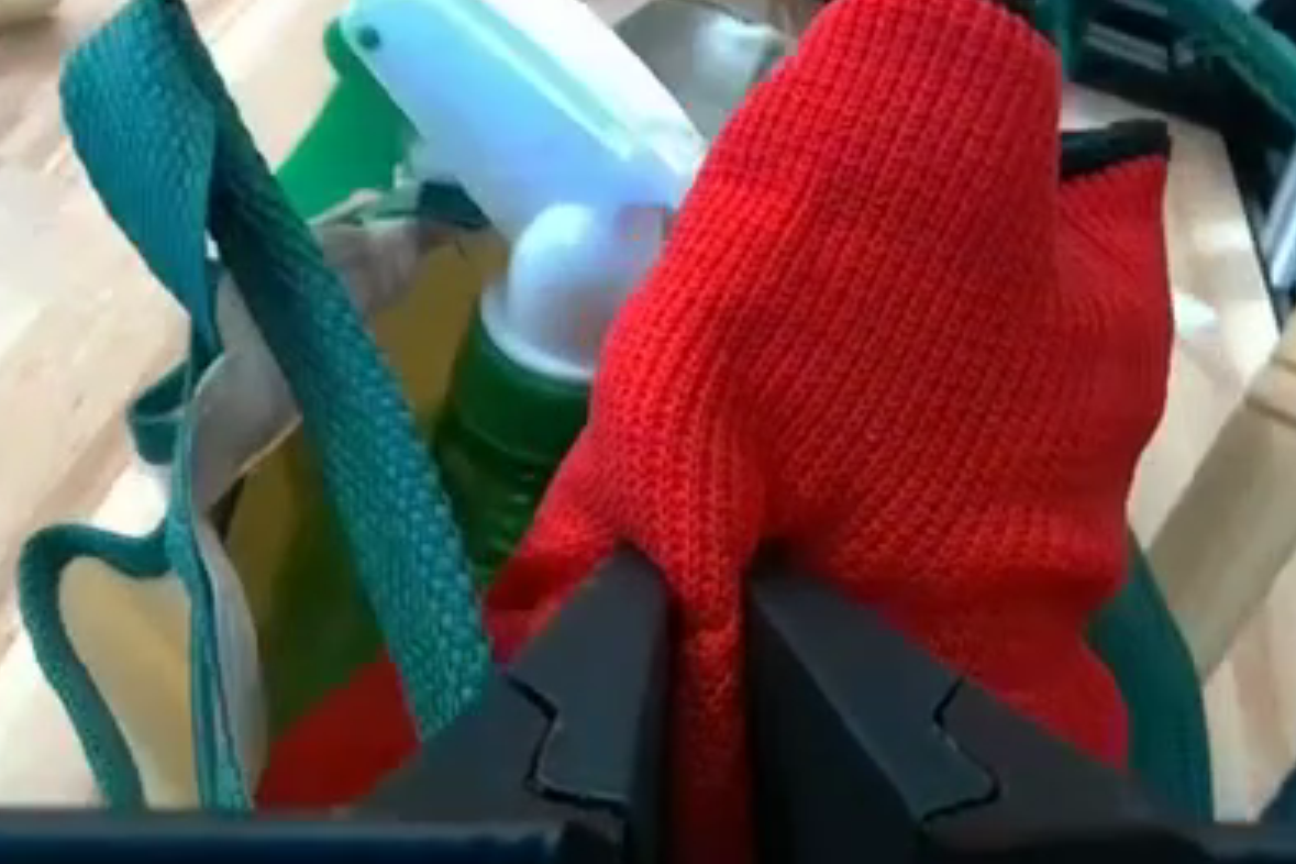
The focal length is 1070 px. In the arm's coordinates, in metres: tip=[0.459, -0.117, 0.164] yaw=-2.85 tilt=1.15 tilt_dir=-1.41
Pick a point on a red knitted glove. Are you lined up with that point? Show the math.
Red knitted glove: at (901, 314)
Spot straight below the gripper: (694, 609)
Gap right in the picture: about 0.010 m
Gap up in the picture: about 0.014 m
Picture right, in the arm's axes = (cos(yaw), sin(yaw)) = (cos(-2.85), sin(-2.85)) = (-0.958, -0.287)
Picture up, in the arm's axes = (-sin(yaw), cos(yaw)) = (0.287, -0.958)
Move = gap right * picture right + gap up * picture up = 0.010 * (-0.958, -0.287) + 0.014 * (0.287, -0.958) = (-0.006, -0.016) m
Target = tip + move = (0.459, -0.117) + (-0.006, -0.016) = (0.453, -0.133) m
Distance to move = sqrt((-0.006)^2 + (-0.016)^2) = 0.017 m
Lined up (within 0.02 m)? 0.017 < 0.02, so yes
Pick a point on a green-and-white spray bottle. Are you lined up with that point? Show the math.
Green-and-white spray bottle: at (489, 100)
Spot straight below the gripper: (694, 609)
Gap right in the picture: about -0.029 m
Gap up in the picture: about 0.075 m
Picture right, in the arm's axes = (cos(yaw), sin(yaw)) = (cos(-2.85), sin(-2.85)) = (-0.958, -0.287)
Picture up, in the arm's axes = (-sin(yaw), cos(yaw)) = (0.287, -0.958)
Move = gap right * picture right + gap up * picture up = -0.029 * (-0.958, -0.287) + 0.075 * (0.287, -0.958) = (0.049, -0.064) m
Target = tip + move = (0.459, -0.117) + (0.049, -0.064) = (0.508, -0.181) m
Distance to move = sqrt(0.049^2 + (-0.064)^2) = 0.081 m
Lined up (within 0.02 m)? 0.081 >= 0.02, so no
